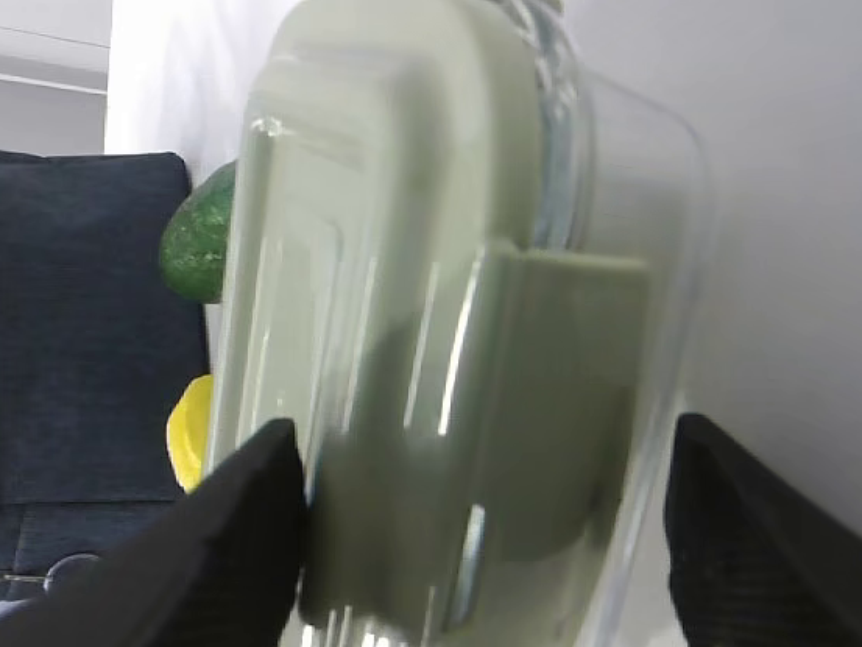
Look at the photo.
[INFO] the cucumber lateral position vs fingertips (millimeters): left: 106
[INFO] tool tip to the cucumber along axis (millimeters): 183
